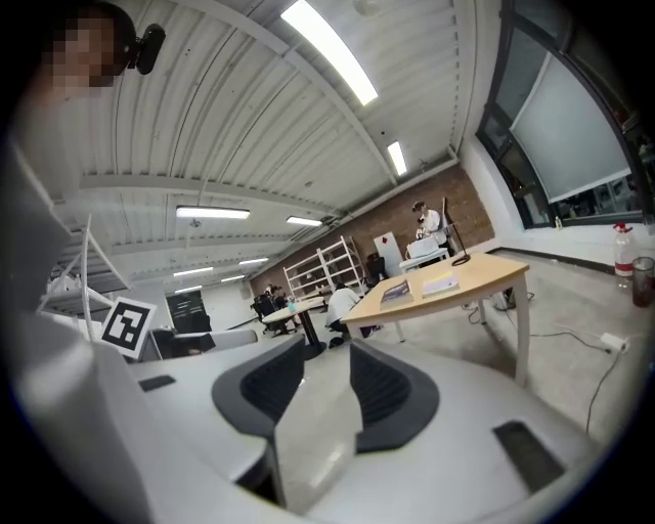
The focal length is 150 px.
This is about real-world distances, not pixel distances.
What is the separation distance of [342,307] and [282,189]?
2384 millimetres

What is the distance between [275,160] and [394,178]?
3083 mm

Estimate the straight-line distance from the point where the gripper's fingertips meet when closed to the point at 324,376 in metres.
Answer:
1.830

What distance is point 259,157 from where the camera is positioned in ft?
5.914

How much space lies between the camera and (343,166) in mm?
2672

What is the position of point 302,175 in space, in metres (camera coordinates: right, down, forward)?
(-0.424, -1.547, 2.566)

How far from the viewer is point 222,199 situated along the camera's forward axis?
227.5cm

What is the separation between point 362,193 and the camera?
164.50 inches

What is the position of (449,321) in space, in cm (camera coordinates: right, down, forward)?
(145.0, 71.3, 145.5)

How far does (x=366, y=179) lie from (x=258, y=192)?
2.516 m

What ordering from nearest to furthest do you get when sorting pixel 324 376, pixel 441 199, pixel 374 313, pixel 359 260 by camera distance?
pixel 374 313 → pixel 324 376 → pixel 441 199 → pixel 359 260

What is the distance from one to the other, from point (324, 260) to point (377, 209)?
2352 millimetres

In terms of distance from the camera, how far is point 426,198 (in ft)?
11.722

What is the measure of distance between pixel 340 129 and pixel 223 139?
1517mm

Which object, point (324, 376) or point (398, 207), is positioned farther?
point (398, 207)

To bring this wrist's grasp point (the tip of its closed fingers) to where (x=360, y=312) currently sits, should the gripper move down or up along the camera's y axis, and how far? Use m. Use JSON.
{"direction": "down", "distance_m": 0.259}

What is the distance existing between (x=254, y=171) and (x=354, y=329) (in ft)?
8.043

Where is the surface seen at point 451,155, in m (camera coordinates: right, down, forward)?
(3.084, -2.601, 2.706)

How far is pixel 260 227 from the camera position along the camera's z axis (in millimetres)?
3954

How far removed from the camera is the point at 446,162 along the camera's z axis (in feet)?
9.087

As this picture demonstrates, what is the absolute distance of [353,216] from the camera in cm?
459.1

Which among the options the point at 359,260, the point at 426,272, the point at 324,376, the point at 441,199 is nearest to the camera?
the point at 426,272

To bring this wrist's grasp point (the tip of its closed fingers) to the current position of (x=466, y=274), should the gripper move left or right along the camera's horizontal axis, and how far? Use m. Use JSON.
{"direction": "right", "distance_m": 0.775}

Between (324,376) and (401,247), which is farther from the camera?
(401,247)

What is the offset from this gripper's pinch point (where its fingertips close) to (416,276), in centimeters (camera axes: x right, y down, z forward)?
(76.1, 7.9, 107.7)

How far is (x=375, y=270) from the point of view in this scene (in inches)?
137.35

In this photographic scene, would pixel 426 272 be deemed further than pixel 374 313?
Yes
